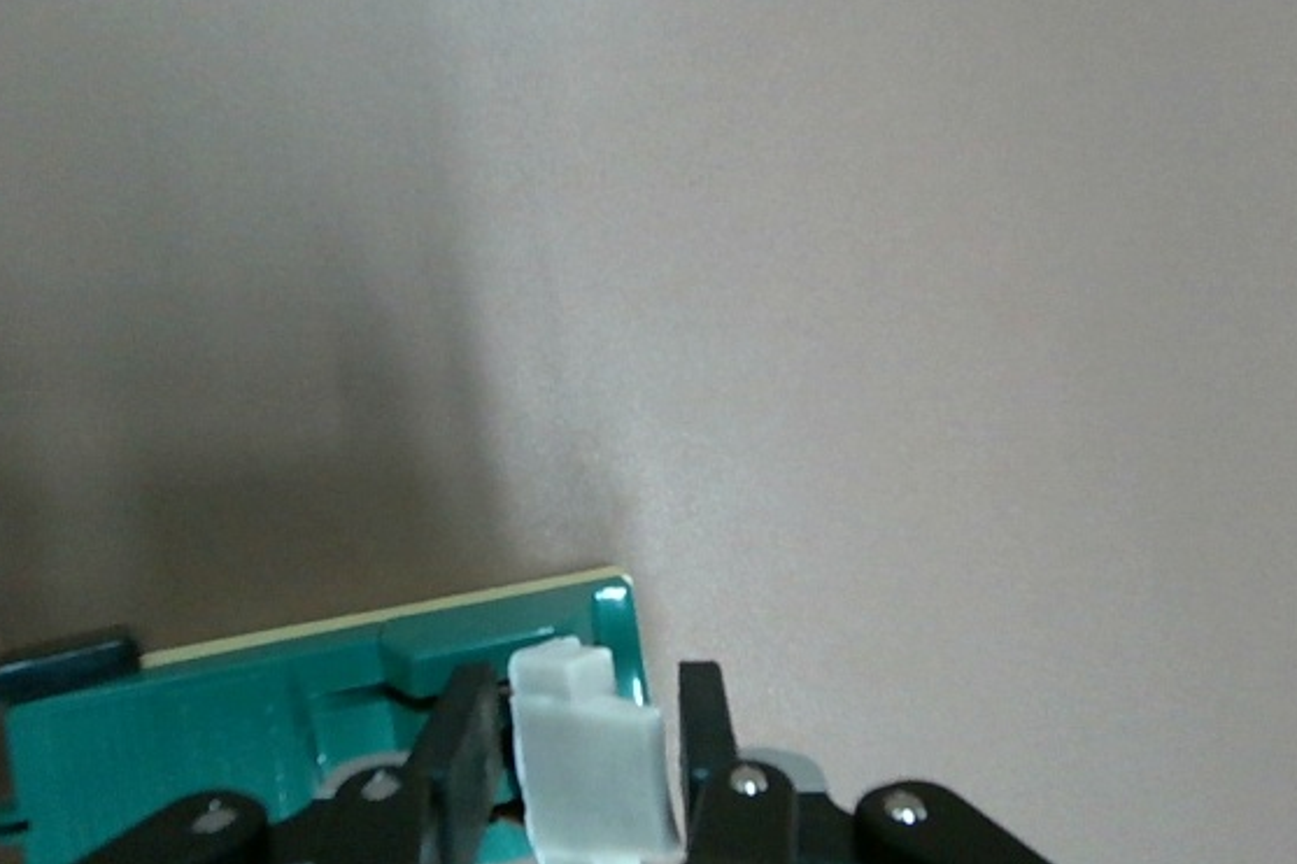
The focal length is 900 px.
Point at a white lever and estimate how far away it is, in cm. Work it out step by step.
Location: (587, 785)
Endpoints: (518, 775), (666, 757)
Size in the image = √((666 - 518)² + (775 - 757)²) = 149 px
Real size ≈ 2.5 cm
Distance from the camera = focal length × real size / size in the image = 900 × 2.5 / 149 = 15.1 cm
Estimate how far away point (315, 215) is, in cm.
20.8
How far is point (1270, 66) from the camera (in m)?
0.26
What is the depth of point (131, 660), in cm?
17.7
